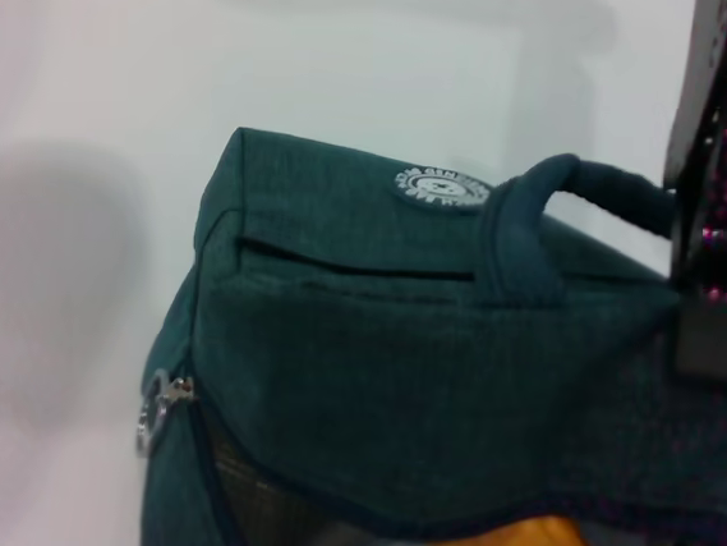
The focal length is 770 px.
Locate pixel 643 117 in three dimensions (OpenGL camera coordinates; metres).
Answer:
(0.204, 0.114, -0.564)

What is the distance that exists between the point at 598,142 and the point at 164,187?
30.4 centimetres

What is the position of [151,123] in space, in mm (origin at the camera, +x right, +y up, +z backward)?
(-110, 78, -408)

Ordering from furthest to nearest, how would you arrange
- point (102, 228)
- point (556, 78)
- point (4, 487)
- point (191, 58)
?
point (556, 78), point (191, 58), point (102, 228), point (4, 487)

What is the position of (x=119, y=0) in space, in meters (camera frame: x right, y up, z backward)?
(-0.135, 0.151, -0.438)

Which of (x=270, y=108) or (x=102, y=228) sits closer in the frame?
(x=102, y=228)

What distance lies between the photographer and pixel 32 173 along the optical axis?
1.219 ft

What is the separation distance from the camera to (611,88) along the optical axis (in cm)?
56.6

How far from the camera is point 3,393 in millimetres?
326

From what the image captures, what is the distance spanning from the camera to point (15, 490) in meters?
0.31

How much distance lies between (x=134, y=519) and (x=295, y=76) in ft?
0.88

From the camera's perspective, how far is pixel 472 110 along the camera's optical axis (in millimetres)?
503

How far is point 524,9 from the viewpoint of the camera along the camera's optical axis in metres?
0.56

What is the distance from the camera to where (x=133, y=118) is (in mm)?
405

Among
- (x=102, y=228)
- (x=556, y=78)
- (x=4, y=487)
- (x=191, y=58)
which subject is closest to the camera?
(x=4, y=487)

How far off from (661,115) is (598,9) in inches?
3.87

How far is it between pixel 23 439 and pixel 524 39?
41.4 centimetres

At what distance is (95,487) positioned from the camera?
0.32 metres

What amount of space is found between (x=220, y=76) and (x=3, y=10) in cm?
11.3

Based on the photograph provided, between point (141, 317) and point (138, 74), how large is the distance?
140mm

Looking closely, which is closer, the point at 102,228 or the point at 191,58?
the point at 102,228

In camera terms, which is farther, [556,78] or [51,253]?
[556,78]

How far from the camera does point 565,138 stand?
526 mm
